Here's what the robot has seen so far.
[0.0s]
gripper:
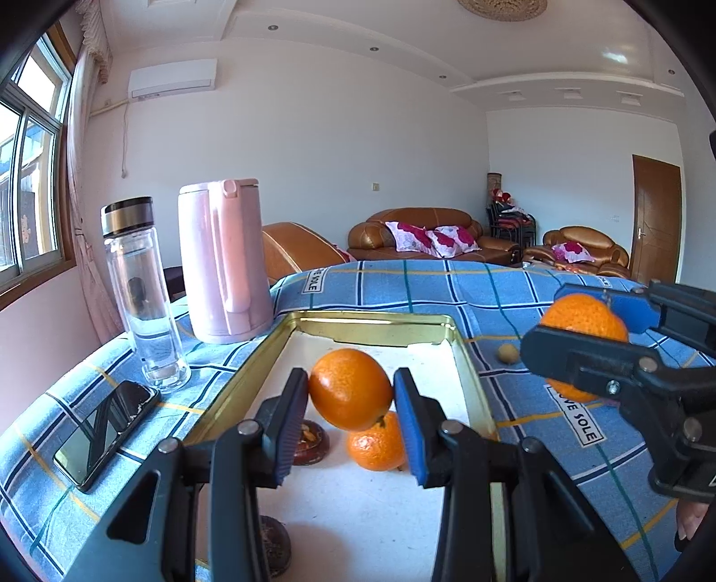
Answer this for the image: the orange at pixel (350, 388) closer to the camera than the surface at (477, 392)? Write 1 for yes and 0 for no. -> 1
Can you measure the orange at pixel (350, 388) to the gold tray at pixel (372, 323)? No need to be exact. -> roughly 216 mm
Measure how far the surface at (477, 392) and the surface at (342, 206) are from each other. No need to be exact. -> roughly 2746 mm
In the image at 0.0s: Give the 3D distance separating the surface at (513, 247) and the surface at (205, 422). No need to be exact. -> roughly 3807 mm
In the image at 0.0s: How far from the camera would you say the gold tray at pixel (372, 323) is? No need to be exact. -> roughly 324 mm
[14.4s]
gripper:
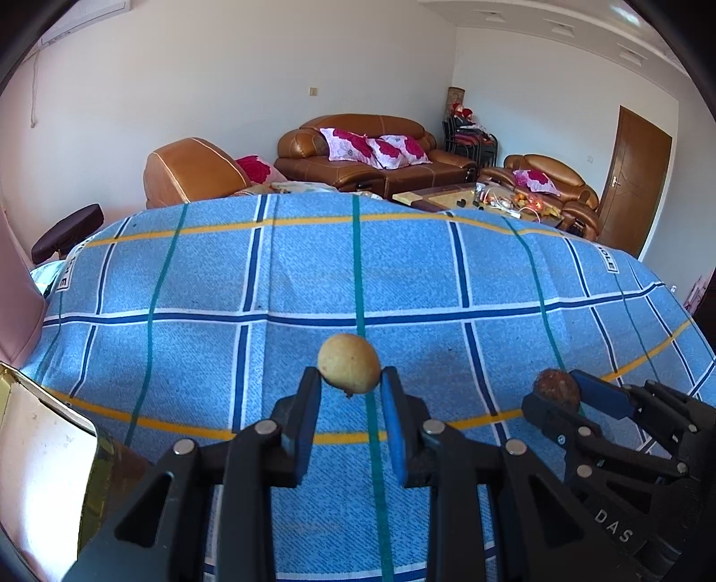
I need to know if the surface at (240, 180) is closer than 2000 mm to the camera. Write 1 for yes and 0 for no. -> 1
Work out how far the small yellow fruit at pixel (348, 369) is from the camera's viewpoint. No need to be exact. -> roughly 110 mm
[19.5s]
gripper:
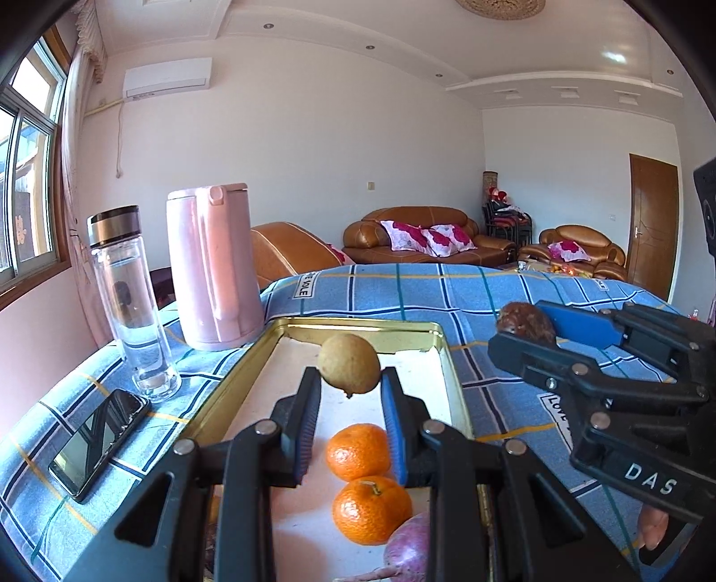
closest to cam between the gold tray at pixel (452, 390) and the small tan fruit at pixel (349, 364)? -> the small tan fruit
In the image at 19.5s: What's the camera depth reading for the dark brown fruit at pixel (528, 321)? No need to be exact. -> roughly 113 mm
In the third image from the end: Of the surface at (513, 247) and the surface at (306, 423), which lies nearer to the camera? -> the surface at (306, 423)
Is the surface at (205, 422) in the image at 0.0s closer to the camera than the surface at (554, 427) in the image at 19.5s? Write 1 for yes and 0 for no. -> 1
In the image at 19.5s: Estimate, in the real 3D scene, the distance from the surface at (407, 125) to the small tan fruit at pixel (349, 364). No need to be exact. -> roughly 3603 mm
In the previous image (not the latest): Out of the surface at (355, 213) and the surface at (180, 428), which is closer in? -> the surface at (180, 428)
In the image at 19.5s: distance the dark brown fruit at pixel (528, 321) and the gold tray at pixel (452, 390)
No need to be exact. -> roughly 137 mm
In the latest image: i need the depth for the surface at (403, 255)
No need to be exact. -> roughly 2285 mm
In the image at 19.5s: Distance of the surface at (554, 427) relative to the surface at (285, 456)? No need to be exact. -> roughly 254 mm
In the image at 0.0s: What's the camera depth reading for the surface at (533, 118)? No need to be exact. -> roughly 2822 mm
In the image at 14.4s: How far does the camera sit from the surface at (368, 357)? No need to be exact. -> roughly 113 mm
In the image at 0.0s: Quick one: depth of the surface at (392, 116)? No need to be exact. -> roughly 2655 mm
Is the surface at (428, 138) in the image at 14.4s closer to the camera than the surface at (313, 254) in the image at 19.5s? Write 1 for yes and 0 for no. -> 0
